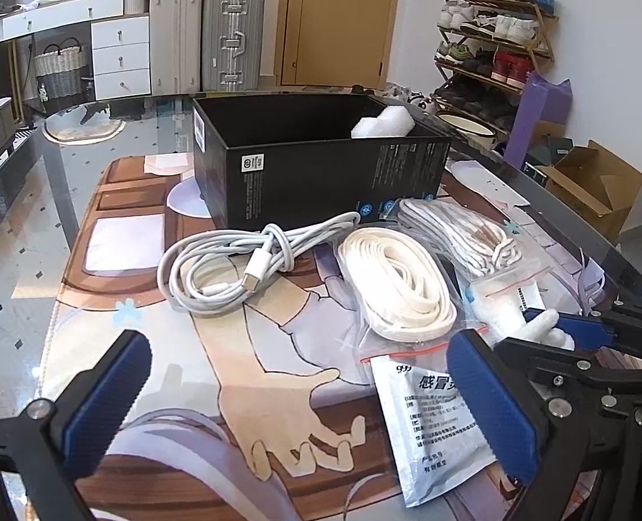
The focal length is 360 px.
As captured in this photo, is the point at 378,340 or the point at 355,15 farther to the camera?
the point at 355,15

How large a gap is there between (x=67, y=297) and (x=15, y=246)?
91mm

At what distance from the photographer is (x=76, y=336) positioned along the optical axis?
155mm

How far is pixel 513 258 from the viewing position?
0.211 meters

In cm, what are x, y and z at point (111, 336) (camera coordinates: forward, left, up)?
(16.1, 10.9, -4.2)

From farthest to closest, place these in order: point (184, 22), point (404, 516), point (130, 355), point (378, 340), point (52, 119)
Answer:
point (184, 22)
point (52, 119)
point (378, 340)
point (404, 516)
point (130, 355)

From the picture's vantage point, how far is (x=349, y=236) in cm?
22.2

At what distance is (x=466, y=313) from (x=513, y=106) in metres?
1.779

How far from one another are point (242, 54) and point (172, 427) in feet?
6.728

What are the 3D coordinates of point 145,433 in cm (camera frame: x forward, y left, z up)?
(12.6, 7.4, -7.6)

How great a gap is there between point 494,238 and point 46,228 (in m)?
0.335

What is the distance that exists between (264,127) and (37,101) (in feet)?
7.649

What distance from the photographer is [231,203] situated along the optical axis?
0.198 metres

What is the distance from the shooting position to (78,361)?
0.472 ft

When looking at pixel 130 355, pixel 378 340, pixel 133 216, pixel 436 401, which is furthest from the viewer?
pixel 133 216

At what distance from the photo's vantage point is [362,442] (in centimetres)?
14.1

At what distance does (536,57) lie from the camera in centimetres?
124.1

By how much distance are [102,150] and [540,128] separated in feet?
5.246

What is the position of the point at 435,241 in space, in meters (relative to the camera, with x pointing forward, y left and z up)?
(0.224, -0.075, 0.012)

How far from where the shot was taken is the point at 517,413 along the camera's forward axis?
2.70 inches

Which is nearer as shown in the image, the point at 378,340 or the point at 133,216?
the point at 378,340

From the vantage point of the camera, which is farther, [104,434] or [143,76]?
[143,76]

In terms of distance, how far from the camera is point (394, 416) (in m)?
0.140
